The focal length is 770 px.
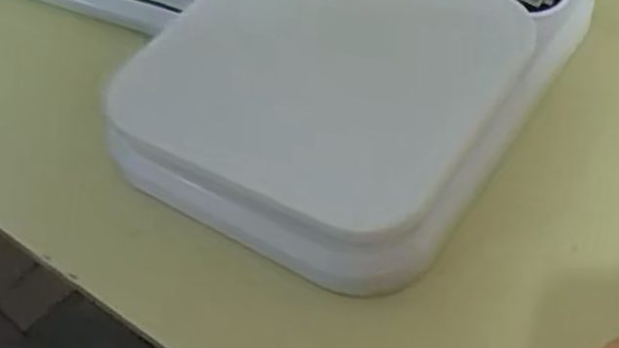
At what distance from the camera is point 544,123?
0.318m

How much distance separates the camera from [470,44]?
314 mm

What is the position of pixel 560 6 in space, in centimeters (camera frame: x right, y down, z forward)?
(11.3, -7.5, 33.8)

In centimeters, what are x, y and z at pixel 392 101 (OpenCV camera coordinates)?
(3.3, -2.8, 30.1)

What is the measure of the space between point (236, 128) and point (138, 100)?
0.123 feet

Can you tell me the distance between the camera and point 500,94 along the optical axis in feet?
0.986

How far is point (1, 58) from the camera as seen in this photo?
75.3 cm

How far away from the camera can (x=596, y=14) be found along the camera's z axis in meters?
0.357

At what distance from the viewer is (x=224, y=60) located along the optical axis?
0.320 m

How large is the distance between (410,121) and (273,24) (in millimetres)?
77

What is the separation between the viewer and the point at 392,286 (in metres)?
0.287

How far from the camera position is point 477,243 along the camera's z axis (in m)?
0.290

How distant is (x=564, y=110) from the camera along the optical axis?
0.321m

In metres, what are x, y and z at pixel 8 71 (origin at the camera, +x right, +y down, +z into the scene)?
(-0.257, -0.087, 0.762)
